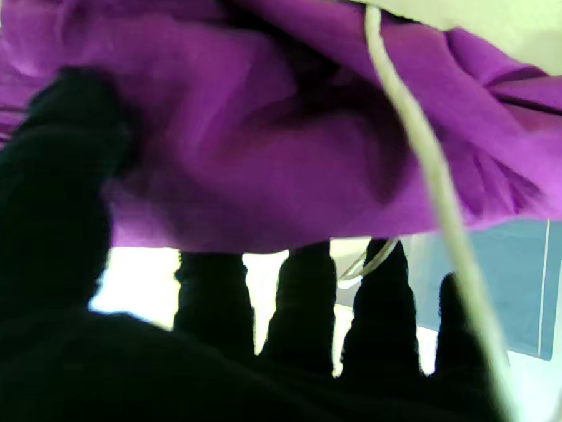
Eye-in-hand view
**Could you tell me how far apart the point at x=514, y=282 and the point at x=522, y=352 really are? No need to be exact.**
Around 92 mm.

**what is distance of the point at x=547, y=403 to the camera
No need to be exact.**
It's roughly 443 mm from the lens.

**Please determine how far apart the point at x=489, y=297 and the point at x=537, y=236 are. No need to be exact.**
Approximately 113 mm.

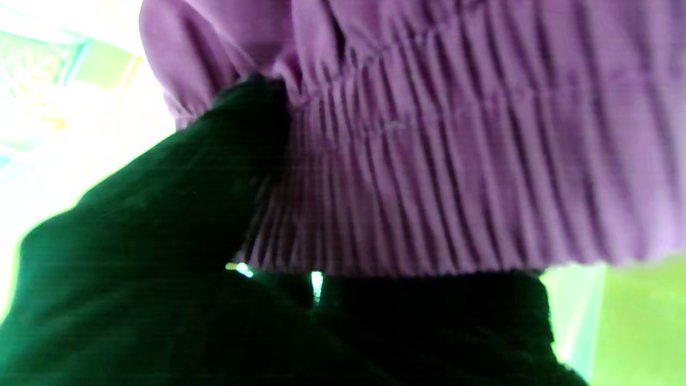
**Could you tell me how far apart the point at x=46, y=78 and the point at x=153, y=125 really are? No need to be exact.**
Around 210 mm.

**what is distance of the point at x=22, y=21 to the camera
No need to be exact.**
It's roughly 496 mm from the lens.

**Please determine how far apart the point at x=28, y=186 and the point at x=59, y=184 are. No need to be exact.**
Approximately 39 mm.

